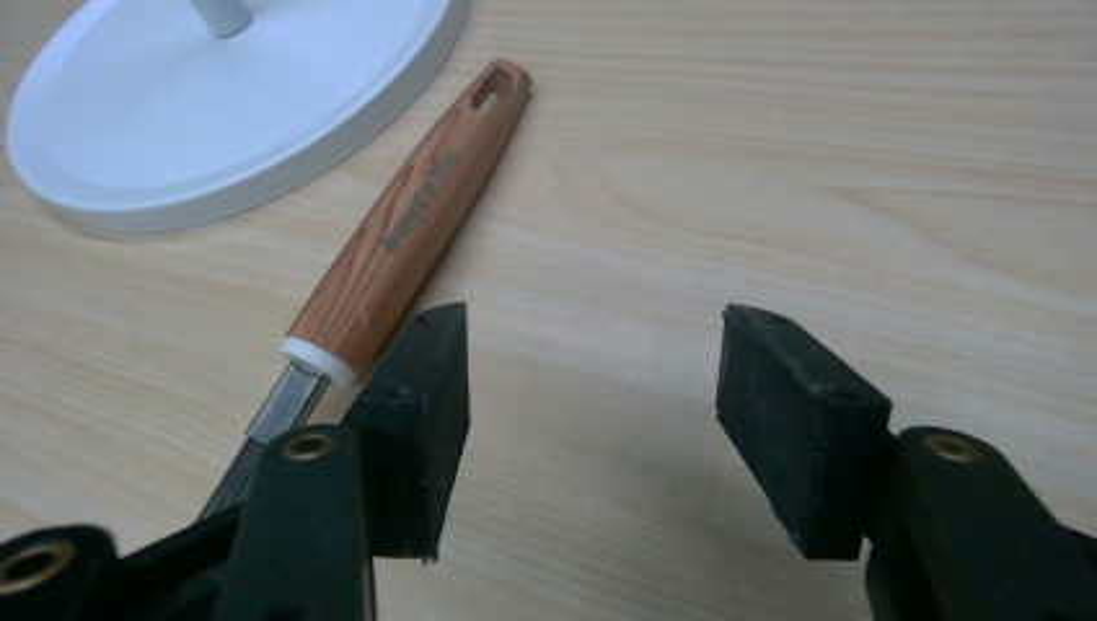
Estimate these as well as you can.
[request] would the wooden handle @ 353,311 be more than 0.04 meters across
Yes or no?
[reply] no
